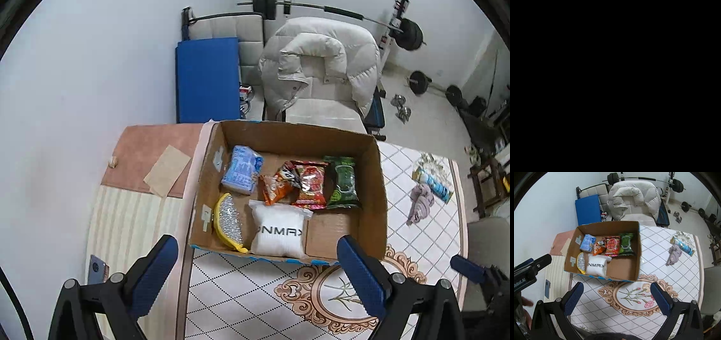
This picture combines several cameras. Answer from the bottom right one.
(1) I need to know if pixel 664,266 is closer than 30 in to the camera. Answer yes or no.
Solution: Yes
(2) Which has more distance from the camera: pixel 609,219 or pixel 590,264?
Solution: Pixel 609,219
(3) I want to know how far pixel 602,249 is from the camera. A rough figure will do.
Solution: 19 in
